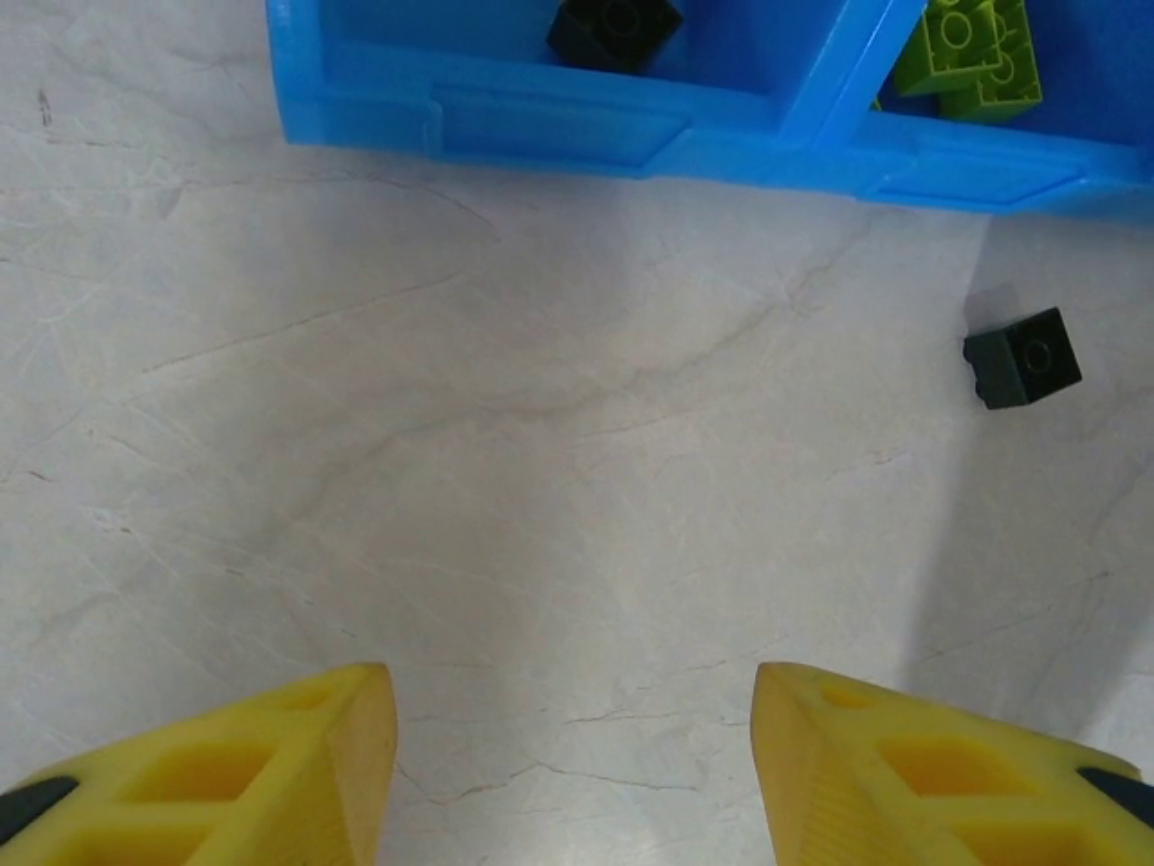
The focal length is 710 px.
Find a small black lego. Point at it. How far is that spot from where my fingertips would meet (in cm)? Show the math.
Where the fingertips would meet: at (572, 703), depth ~ 9.3 cm
Small black lego: at (1023, 361), depth ~ 27.4 cm
Ahead = object depth - fingertip depth = 27.4 - 9.3 = 18.1 cm
Right of the fingertips ~ 17.7 cm
Down from the fingertips ~ -6.4 cm
Straight-line distance = sqrt(ahead**2 + right**2 + down**2) = sqrt(18.1**2 + 17.7**2 + (-6.4)**2) = 26.1 cm
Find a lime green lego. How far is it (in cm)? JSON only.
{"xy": [951, 49], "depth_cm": 25.6}
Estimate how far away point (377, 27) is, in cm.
23.1
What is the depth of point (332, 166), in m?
0.228
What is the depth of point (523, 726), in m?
0.233
